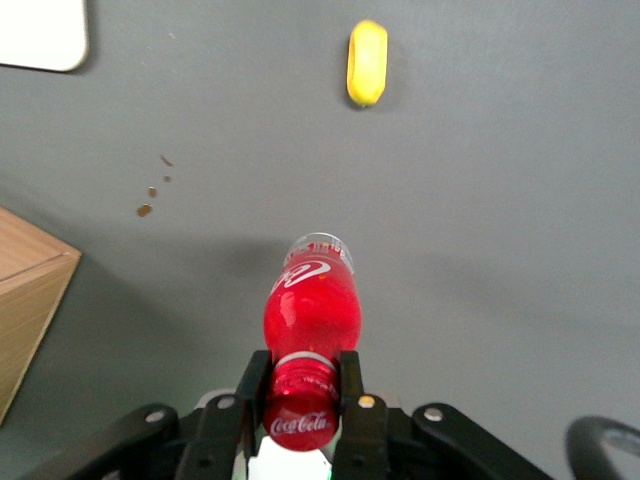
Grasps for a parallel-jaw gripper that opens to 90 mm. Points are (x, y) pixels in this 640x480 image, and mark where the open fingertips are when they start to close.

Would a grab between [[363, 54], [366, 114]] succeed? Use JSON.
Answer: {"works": false, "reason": "finger_hits_object"}

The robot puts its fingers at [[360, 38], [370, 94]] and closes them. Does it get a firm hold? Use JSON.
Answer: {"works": false, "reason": "too_narrow"}

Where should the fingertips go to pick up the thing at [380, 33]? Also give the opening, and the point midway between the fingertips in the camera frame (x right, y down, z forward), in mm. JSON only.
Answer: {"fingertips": [[339, 65], [392, 67]], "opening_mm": 60, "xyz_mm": [46, -195, 431]}

